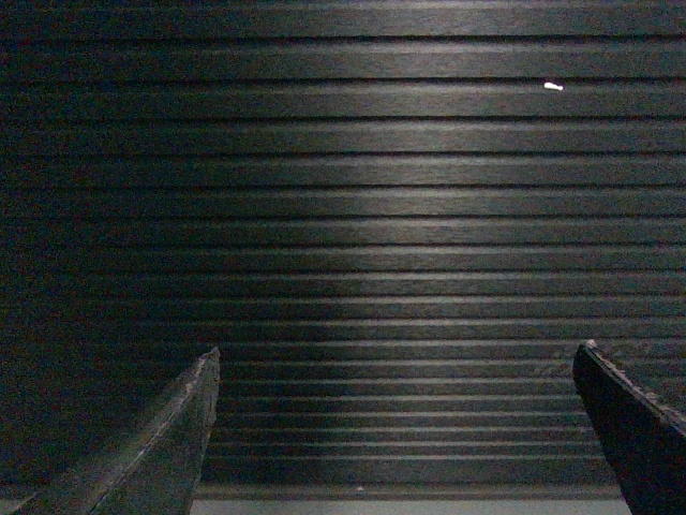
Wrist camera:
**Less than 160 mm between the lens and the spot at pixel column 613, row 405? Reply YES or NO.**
YES

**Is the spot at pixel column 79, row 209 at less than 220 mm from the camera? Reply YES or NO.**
NO

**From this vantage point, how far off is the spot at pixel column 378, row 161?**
283 mm

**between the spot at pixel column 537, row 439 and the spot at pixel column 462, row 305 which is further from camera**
The spot at pixel column 537, row 439

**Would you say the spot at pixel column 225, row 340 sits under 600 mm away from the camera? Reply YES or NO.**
YES

